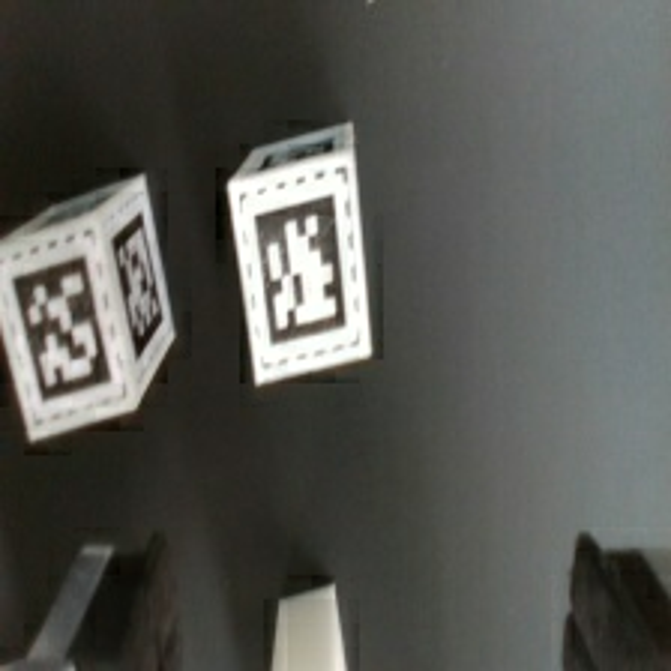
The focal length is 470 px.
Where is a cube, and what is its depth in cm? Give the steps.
Location: (295, 205)
Opposite edges: (240, 262), (362, 247)
Apparent size = √((362 - 240)² + (262 - 247)²) = 123 px
Real size ≈ 3.1 cm
Depth = focal length × real size / apparent size = 470 × 3.1 / 123 = 11.8 cm
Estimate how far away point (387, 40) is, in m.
0.14
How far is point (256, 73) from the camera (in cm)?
13.9
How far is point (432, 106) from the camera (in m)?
0.14
